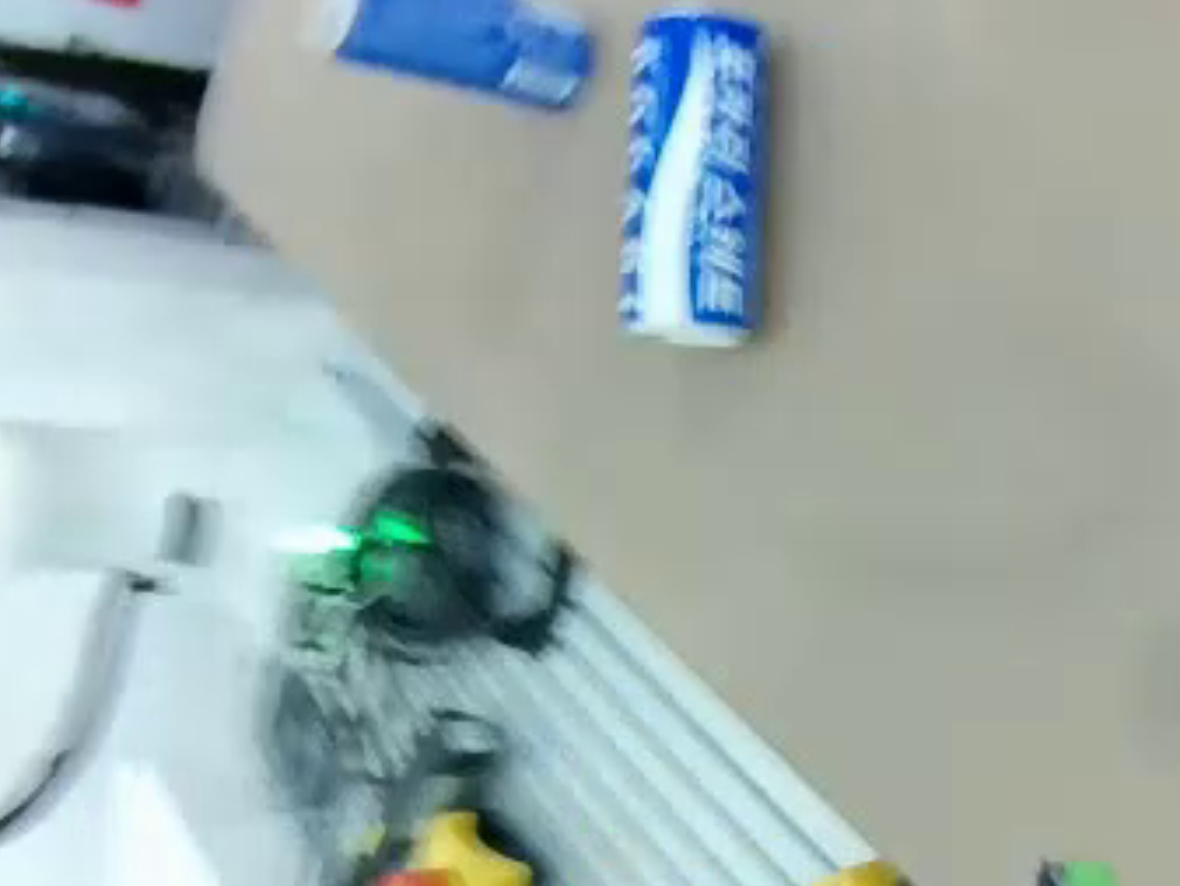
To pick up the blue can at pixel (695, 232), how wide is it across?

In reality, the blue can at pixel (695, 232) is 0.051 meters wide.

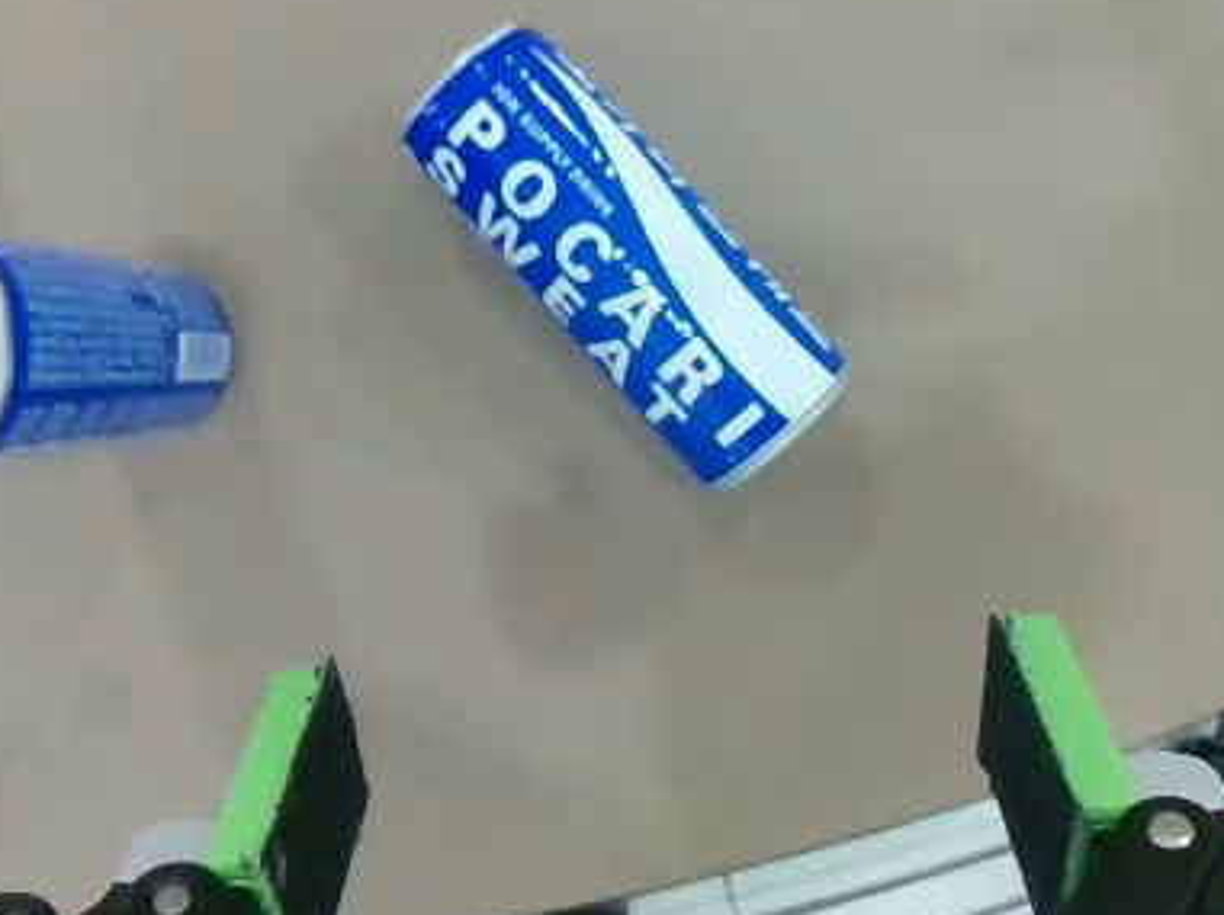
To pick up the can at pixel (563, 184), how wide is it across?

In reality, the can at pixel (563, 184) is 0.049 meters wide.

